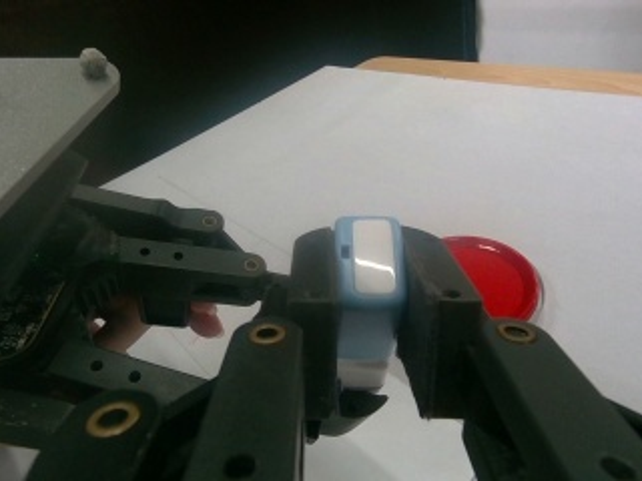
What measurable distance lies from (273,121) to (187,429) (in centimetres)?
46.6

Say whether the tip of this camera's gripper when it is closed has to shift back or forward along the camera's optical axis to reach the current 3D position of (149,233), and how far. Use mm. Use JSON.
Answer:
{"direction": "forward", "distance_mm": 32}

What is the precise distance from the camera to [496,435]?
6.4 cm

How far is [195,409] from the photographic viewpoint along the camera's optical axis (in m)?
0.062

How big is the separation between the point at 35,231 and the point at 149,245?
0.036m

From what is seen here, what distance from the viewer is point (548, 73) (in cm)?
47.8

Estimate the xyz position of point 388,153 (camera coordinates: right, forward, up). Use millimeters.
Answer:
(59, 382, 77)

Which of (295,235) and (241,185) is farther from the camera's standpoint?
(241,185)

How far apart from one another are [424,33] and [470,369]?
143.3 cm

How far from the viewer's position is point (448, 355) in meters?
0.073

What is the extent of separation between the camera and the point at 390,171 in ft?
1.175

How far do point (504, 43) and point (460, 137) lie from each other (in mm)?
1460

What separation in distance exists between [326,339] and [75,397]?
0.247ft

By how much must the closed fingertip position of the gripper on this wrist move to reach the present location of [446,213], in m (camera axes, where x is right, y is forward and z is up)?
(0.076, 0.187, 0.025)

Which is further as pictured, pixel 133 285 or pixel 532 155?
pixel 532 155

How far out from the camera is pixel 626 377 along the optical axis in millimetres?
184

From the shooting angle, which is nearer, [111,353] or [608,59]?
[111,353]

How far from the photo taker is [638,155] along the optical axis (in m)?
0.297

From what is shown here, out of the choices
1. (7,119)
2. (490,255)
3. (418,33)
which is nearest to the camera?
(7,119)

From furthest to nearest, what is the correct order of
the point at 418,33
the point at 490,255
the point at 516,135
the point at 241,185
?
the point at 418,33 > the point at 241,185 > the point at 516,135 > the point at 490,255

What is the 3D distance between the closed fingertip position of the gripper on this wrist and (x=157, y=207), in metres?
0.072

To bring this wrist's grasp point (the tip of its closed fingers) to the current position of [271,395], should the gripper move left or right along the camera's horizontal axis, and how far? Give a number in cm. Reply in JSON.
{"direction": "left", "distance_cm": 1.6}

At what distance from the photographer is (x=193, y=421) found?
0.202 ft

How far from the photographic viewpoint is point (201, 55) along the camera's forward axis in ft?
2.872

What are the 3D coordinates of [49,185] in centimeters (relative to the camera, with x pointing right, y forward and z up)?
(-6.7, 10.7, 1.4)

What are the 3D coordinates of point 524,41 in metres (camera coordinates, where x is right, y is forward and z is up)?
(0.721, 1.522, 0.706)

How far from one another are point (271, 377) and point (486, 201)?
273 mm
